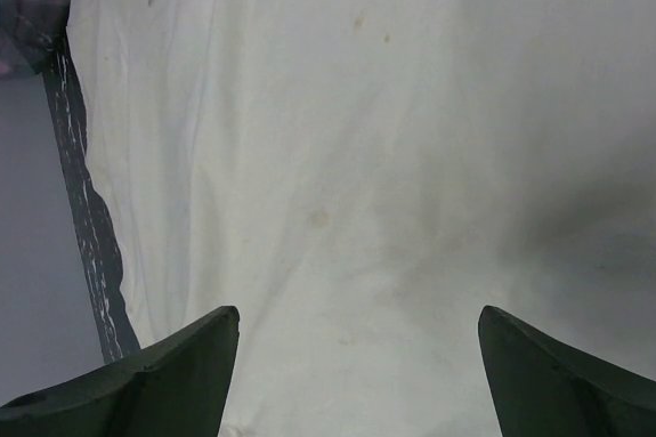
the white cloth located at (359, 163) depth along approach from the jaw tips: 8.7 cm
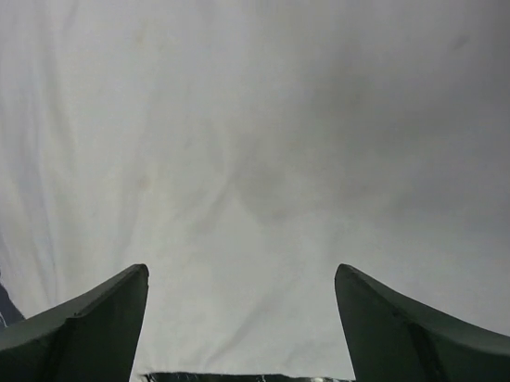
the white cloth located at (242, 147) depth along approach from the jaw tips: 8.3 cm
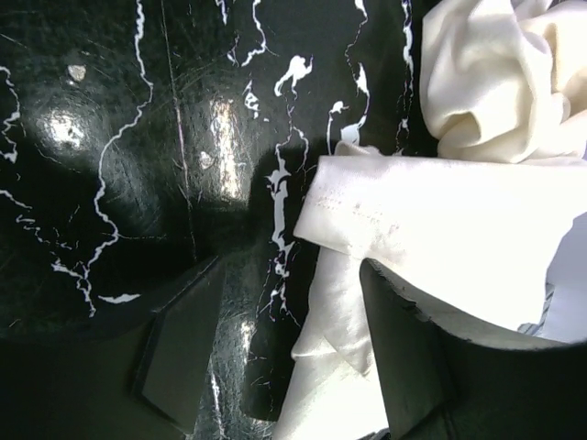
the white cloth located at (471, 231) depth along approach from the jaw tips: 2.5 cm
